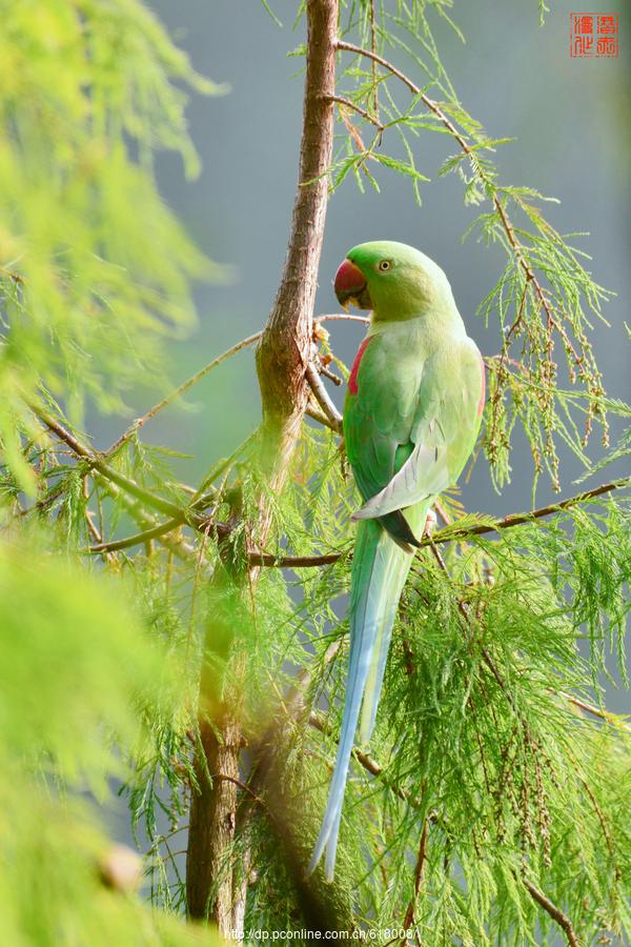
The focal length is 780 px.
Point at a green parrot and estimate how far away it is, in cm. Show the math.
Location: (397, 457)
Opposite edges: (328, 878), (418, 252)
Size in pixels = sqrt((418 - 328)**2 + (878 - 252)**2) = 632 px
True size ~ 50.6 cm
Distance = focal length * true size / size in pixels = 780 * 50.6 / 632 = 62.4 cm
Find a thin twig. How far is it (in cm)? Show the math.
Location: (115, 475)
Opposite edges: (31, 405), (203, 525)
Size in pixels = sqrt((203 - 31)**2 + (525 - 405)**2) = 210 px
True size ~ 17.6 cm
Distance = focal length * true size / size in pixels = 780 * 17.6 / 210 = 65.4 cm
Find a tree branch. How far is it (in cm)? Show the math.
Location: (476, 169)
Opposite edges: (341, 40), (577, 359)
Size in pixels = sqrt((577 - 341)**2 + (359 - 40)**2) = 397 px
True size ~ 35.7 cm
Distance = focal length * true size / size in pixels = 780 * 35.7 / 397 = 70.1 cm
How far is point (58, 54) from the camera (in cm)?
32.7
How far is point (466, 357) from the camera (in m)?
0.670
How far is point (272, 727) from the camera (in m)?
0.757
